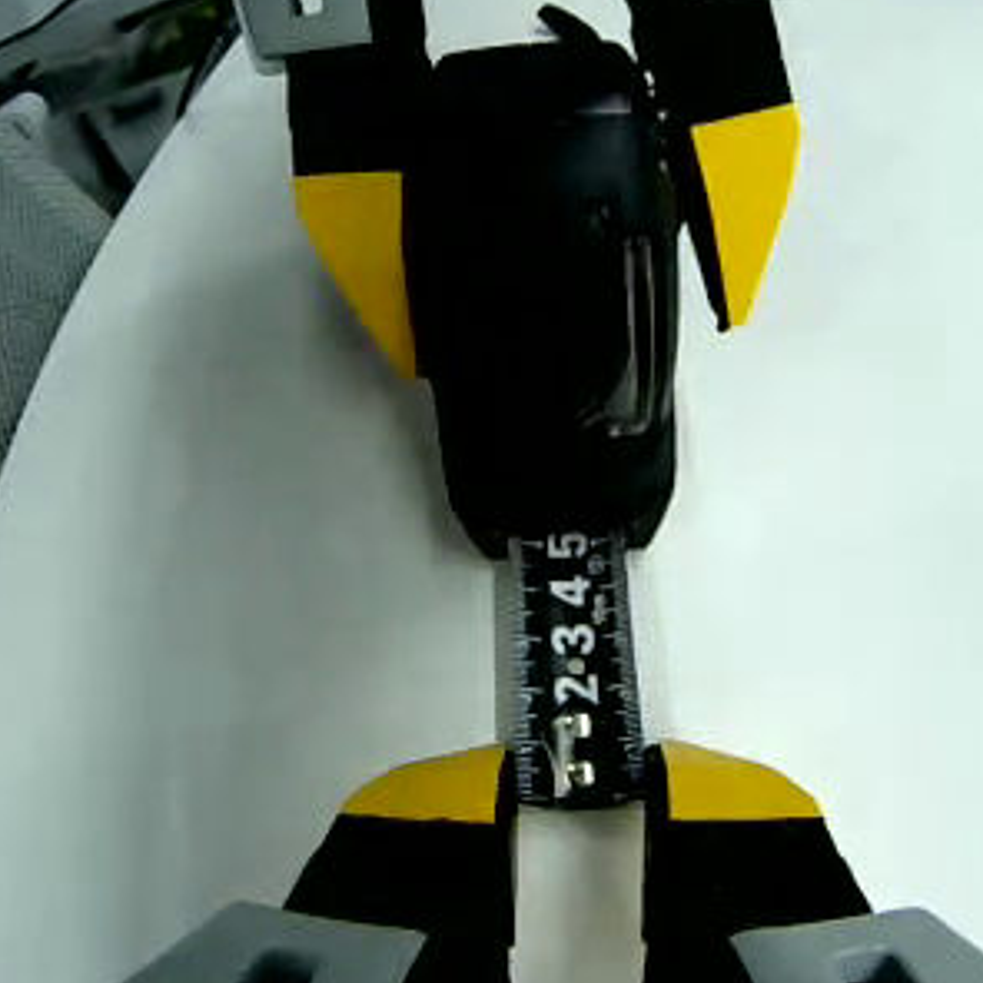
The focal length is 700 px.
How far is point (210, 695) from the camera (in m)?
0.128
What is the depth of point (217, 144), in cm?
27.5
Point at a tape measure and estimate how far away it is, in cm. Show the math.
Pixel: (569, 619)
Edge pixels: (515, 672), (631, 667)
Size in the image = √((631 - 515)² + (672 - 667)²) = 116 px
Real size ≈ 2.2 cm
Distance from the camera = focal length × real size / size in the image = 700 × 2.2 / 116 = 13.3 cm
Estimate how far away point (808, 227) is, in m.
0.213
